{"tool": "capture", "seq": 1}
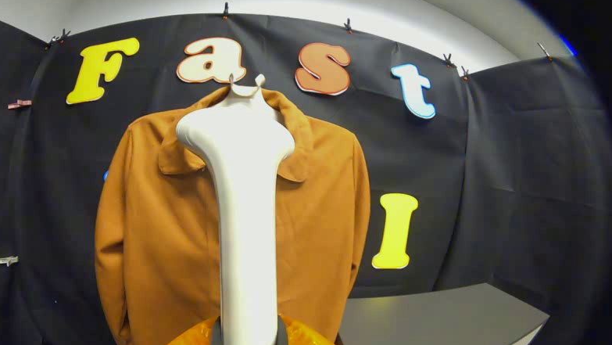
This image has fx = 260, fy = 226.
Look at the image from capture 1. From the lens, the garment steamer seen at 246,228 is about 4.6 inches away.
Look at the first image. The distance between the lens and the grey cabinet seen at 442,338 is 12.7 inches.
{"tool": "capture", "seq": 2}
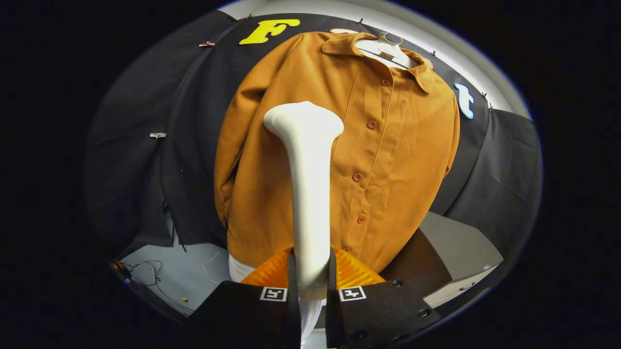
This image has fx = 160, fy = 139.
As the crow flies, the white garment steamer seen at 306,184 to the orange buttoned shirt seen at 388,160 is 6.6 inches.
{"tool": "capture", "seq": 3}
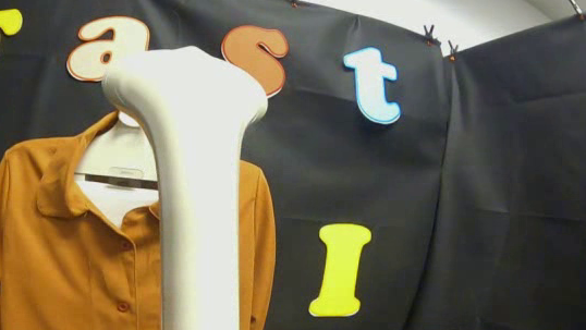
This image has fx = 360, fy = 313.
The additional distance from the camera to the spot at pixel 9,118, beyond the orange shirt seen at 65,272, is 12.8 inches.
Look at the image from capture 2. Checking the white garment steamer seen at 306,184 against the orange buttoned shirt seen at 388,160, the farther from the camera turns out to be the orange buttoned shirt.
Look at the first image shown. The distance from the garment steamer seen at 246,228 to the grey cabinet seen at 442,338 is 18.4 inches.
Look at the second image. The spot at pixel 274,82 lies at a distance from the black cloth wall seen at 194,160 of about 28.9 inches.
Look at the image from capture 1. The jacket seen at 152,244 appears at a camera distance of 12.0 inches.
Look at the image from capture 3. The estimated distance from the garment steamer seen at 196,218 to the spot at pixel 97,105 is 33.4 inches.
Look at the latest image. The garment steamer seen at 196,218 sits 4.5 inches from the camera.
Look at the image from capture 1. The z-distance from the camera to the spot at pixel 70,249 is 21.9 inches.
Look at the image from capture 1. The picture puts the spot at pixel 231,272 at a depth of 4.2 inches.
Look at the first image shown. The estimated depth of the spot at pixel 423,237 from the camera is 35.7 inches.
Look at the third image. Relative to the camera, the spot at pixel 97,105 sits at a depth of 31.5 inches.
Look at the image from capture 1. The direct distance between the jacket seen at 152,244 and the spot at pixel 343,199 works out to 11.6 inches.
